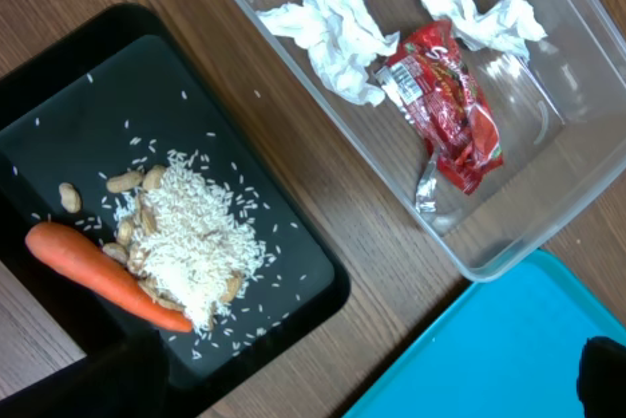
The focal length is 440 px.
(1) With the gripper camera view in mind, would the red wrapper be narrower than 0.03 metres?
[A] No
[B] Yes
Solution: A
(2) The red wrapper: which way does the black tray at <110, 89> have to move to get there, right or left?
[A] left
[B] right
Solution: B
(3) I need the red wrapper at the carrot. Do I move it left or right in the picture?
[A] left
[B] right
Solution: A
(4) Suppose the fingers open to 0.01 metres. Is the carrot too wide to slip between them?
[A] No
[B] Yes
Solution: B
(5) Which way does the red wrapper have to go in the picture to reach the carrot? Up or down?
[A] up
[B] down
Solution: B
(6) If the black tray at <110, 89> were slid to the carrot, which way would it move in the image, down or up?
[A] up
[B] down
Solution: B
